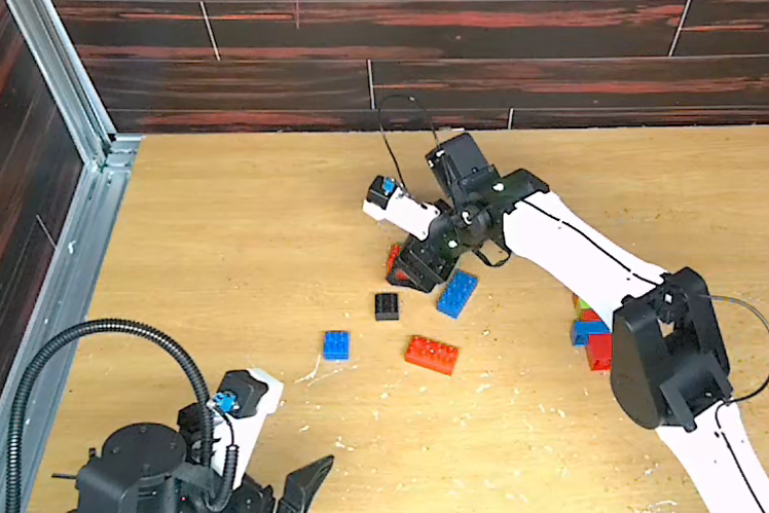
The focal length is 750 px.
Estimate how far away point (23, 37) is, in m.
1.052
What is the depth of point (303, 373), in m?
0.973
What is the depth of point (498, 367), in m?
0.979
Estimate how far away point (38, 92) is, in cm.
110.1
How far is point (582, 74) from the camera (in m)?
1.154
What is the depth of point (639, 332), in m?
0.645
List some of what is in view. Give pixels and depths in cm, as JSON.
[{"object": "red long lego", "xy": [422, 353], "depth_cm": 96.8}, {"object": "blue long lego", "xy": [455, 297], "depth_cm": 102.2}]
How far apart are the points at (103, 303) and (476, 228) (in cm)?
56.3
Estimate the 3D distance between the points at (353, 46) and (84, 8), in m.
0.378
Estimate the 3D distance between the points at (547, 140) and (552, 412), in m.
0.474
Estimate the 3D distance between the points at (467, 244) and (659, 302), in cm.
27.7
